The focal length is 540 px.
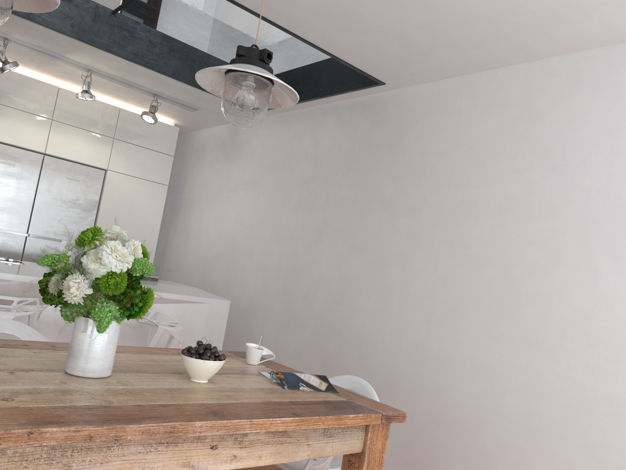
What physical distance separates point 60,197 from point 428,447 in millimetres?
3827

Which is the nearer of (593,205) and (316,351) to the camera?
(593,205)

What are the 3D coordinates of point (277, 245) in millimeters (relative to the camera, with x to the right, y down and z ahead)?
(-287, 82, 4428)

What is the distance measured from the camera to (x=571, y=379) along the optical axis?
2530mm

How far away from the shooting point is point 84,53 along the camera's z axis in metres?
4.09

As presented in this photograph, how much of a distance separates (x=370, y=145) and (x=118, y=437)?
2.97 m

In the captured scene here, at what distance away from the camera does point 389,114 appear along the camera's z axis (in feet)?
12.3

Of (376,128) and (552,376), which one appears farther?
(376,128)

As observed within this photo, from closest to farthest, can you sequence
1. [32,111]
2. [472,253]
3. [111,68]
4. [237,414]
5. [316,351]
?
1. [237,414]
2. [472,253]
3. [316,351]
4. [111,68]
5. [32,111]

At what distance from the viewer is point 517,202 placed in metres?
2.90

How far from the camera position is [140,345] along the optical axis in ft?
11.6

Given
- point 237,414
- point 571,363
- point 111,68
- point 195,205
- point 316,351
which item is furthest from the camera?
point 195,205

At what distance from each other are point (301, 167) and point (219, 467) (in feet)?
10.4

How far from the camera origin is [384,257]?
3.53 m

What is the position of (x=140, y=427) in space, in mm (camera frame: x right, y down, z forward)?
(-387, 431, 1215)

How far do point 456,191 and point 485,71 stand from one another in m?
0.73

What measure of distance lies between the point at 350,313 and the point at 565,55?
78.6 inches

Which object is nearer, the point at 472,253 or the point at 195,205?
the point at 472,253

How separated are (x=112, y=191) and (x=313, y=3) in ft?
10.6

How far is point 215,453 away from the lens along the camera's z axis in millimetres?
1405

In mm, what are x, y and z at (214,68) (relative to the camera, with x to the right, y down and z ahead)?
(-323, -544, 1771)

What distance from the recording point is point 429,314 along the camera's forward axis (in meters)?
3.19

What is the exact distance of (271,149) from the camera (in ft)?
15.6
